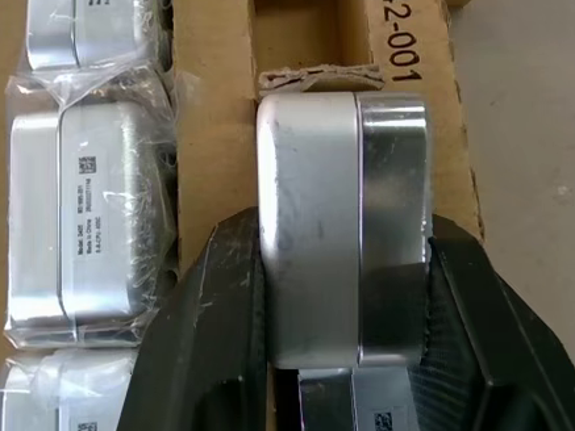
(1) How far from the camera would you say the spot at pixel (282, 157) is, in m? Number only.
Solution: 0.072
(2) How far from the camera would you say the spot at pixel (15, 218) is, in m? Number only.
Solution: 0.091
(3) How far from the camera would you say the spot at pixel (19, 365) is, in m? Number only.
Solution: 0.089
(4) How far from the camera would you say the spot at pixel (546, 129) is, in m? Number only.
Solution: 0.150
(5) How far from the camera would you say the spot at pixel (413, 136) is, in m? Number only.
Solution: 0.073
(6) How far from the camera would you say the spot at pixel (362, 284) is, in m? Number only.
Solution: 0.075
